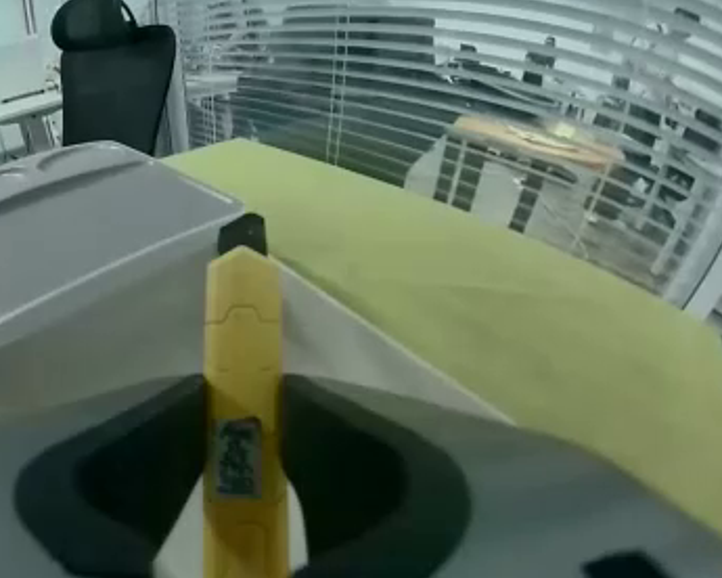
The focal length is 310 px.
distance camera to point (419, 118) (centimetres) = 38
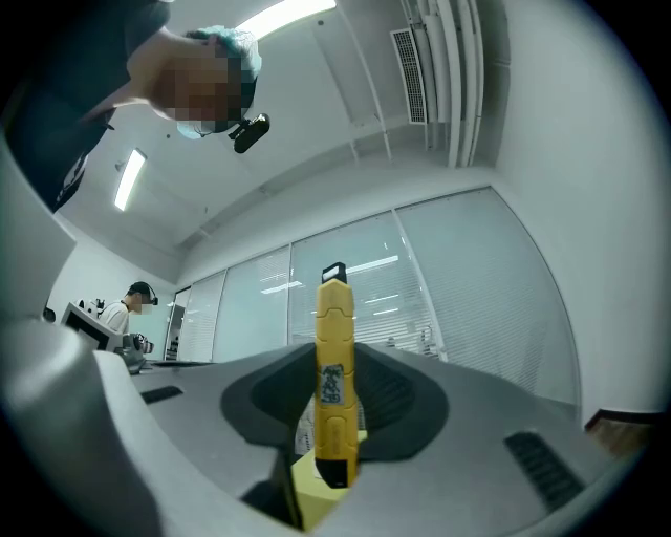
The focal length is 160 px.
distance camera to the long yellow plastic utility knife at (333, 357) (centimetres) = 10
